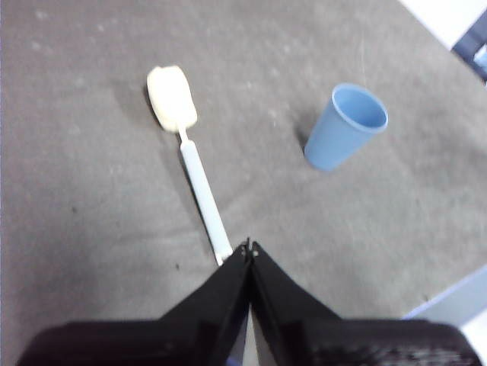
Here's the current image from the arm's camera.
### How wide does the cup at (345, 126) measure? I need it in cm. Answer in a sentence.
Edge to edge, the cup at (345, 126) spans 6.9 cm.

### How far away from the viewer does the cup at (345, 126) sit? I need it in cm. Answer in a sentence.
The cup at (345, 126) is at a depth of 42.8 cm.

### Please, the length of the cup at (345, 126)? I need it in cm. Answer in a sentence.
The estimated length of the cup at (345, 126) is 12.3 cm.

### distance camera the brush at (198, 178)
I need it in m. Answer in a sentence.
Relative to the camera, the brush at (198, 178) sits at a depth of 0.411 m.

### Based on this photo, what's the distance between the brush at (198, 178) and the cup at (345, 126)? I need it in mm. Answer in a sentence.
A straight line from the brush at (198, 178) to the cup at (345, 126) would be 192 mm long.

